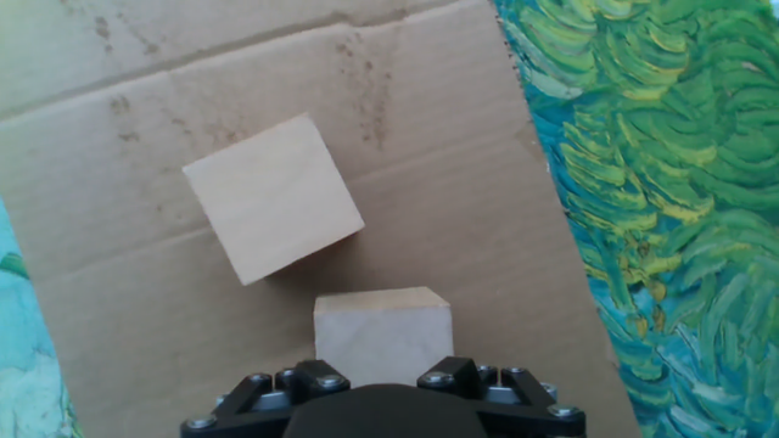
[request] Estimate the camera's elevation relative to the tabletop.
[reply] 31.6 cm
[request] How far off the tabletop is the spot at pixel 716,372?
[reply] 0.0 cm
